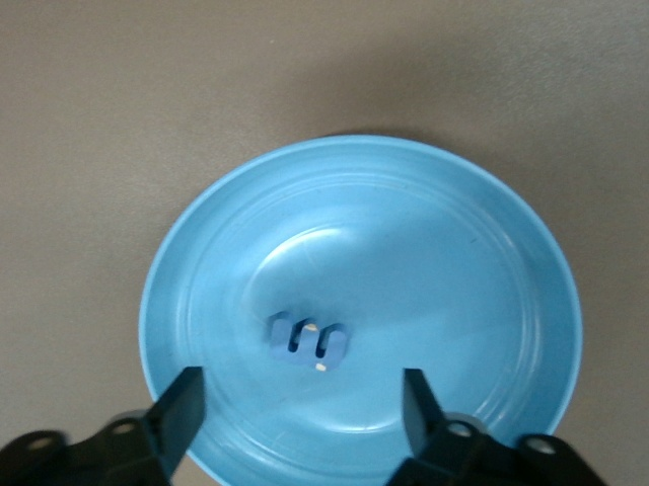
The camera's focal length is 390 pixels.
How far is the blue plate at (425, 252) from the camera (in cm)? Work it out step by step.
Real size ≈ 19.1 cm
Opposite edges: (145, 373), (559, 247)
Size in the image = √((559 - 145)² + (373 - 247)²) = 433 px
Distance from the camera = focal length × real size / size in the image = 390 × 19.1 / 433 = 17.2 cm
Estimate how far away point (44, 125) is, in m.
0.184
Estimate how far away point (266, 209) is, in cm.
18.0
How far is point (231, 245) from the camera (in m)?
0.186
